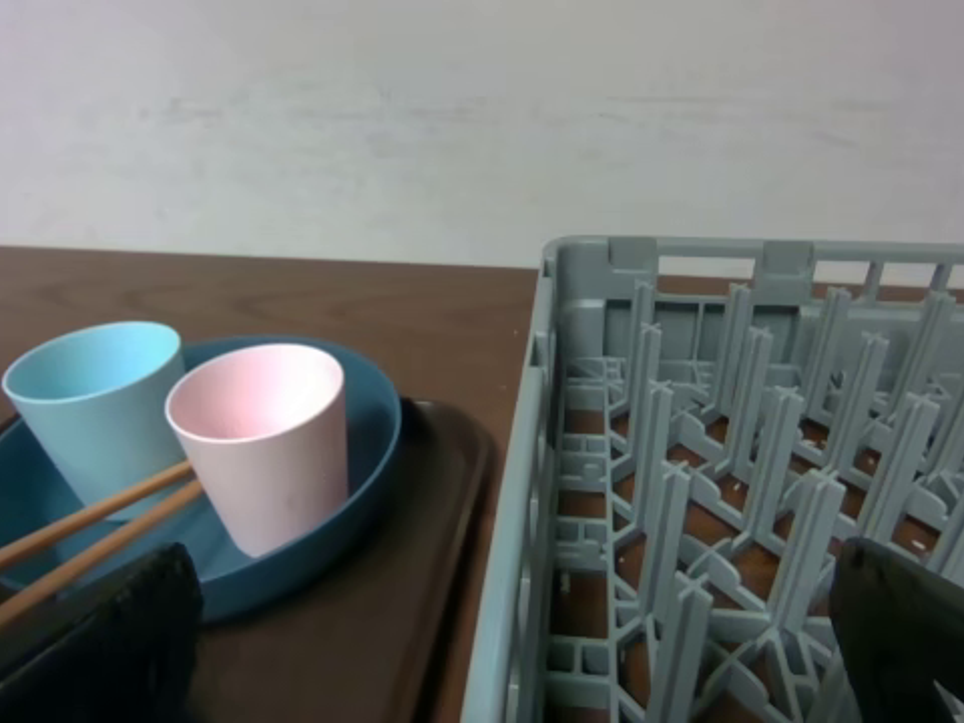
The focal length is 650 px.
Horizontal centring check: should the plate at pixel x=17, y=495 move left or right, with the camera held still?
right
Left or right: which way does the plate at pixel x=17, y=495 travel to reach the pinkish-white cup in this shot?
right
Is the pinkish-white cup too wide for the jaws at an opening of 10 centimetres?
no
